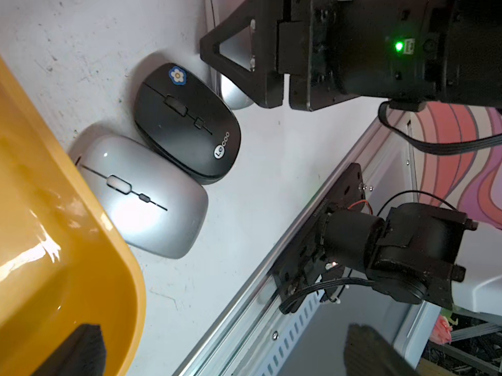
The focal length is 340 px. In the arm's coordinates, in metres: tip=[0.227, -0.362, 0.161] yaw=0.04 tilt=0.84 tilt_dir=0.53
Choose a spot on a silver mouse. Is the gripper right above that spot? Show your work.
Silver mouse: pixel (154, 202)
Spot straight below the gripper: (51, 226)
Error right in the image: about 0.057 m
Error up in the image: about 0.006 m
Image right, in the arm's axes = (cos(yaw), sin(yaw)) = (cos(0.04), sin(0.04)) = (0.999, 0.040)
Image up, in the arm's axes = (-sin(yaw), cos(yaw)) = (-0.040, 0.999)
Move = error right * image right + error up * image up = 0.057 * (0.999, 0.040) + 0.006 * (-0.040, 0.999) = (0.057, 0.008) m
Target = tip + move = (0.227, -0.362) + (0.057, 0.008) = (0.284, -0.354) m
Distance to move = sqrt(0.057^2 + 0.008^2) = 0.058 m
Lined up (within 0.02 m)? 0.058 >= 0.02, so no
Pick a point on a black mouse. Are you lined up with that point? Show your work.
Black mouse: pixel (188, 124)
Spot straight below the gripper: (51, 226)
Error right in the image: about 0.083 m
Error up in the image: about 0.053 m
Image right, in the arm's axes = (cos(yaw), sin(yaw)) = (cos(0.04), sin(0.04)) = (0.999, 0.040)
Image up, in the arm's axes = (-sin(yaw), cos(yaw)) = (-0.040, 0.999)
Move = error right * image right + error up * image up = 0.083 * (0.999, 0.040) + 0.053 * (-0.040, 0.999) = (0.081, 0.056) m
Target = tip + move = (0.227, -0.362) + (0.081, 0.056) = (0.308, -0.306) m
Distance to move = sqrt(0.081^2 + 0.056^2) = 0.098 m
Lined up (within 0.02 m)? 0.098 >= 0.02, so no
